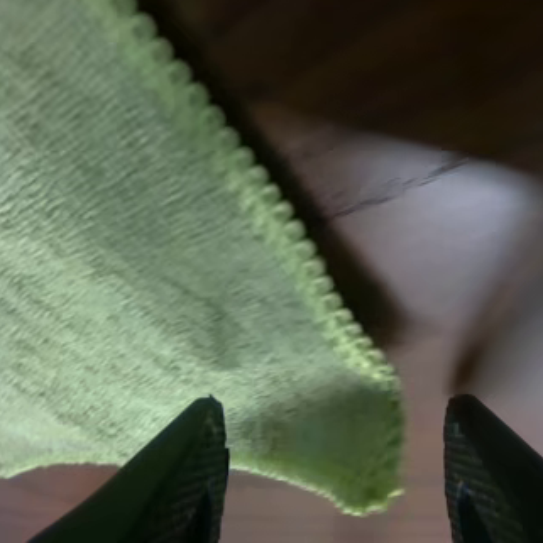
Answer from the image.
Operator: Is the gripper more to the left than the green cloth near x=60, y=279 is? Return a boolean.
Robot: false
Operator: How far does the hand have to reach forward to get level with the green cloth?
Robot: about 1.1 cm
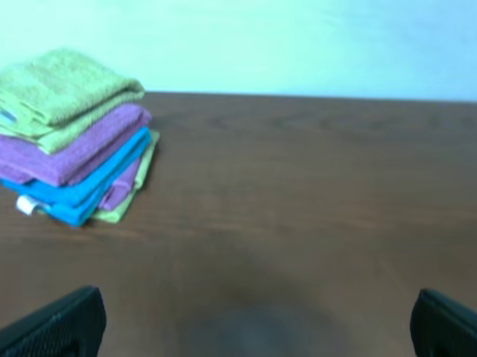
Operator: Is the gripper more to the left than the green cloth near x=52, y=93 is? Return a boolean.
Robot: false
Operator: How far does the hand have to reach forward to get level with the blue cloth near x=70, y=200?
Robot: about 24.1 cm
